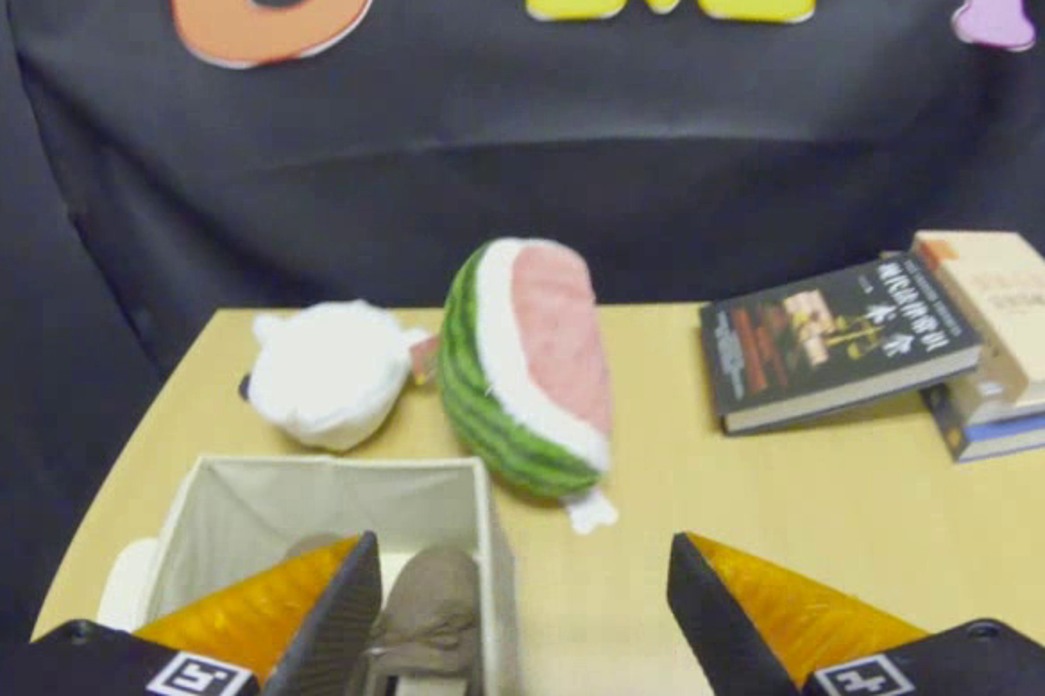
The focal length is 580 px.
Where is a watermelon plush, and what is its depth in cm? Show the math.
Pixel: (518, 362)
Edges: (439, 378), (605, 359)
Size in the image = √((605 − 439)² + (378 − 359)²) = 167 px
Actual size ≈ 13.6 cm
Depth = focal length × actual size / size in the image = 580 × 13.6 / 167 = 47.2 cm
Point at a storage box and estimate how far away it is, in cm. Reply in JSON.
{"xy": [254, 505], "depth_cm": 33.6}
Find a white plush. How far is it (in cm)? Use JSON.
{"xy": [335, 349], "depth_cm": 49.8}
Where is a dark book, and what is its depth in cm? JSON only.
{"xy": [836, 340], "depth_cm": 50.0}
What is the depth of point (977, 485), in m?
0.40
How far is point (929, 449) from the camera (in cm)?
45.3
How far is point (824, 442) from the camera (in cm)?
48.4
